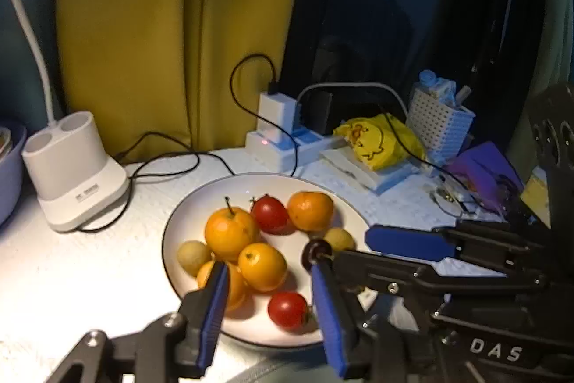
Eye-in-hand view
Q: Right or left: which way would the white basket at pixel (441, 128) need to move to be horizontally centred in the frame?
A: Left.
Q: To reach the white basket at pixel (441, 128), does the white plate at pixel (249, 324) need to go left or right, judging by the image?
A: Right.
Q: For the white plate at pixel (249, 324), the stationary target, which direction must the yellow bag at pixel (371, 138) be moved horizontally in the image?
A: Left.
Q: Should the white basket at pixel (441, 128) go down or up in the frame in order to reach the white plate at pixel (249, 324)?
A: Down.
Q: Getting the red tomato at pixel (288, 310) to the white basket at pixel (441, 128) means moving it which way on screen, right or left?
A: Right.
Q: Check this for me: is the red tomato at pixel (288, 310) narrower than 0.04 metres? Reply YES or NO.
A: YES.
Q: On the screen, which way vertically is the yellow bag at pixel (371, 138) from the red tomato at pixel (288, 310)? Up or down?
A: Up.
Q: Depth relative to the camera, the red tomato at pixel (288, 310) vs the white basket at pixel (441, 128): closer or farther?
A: Closer.
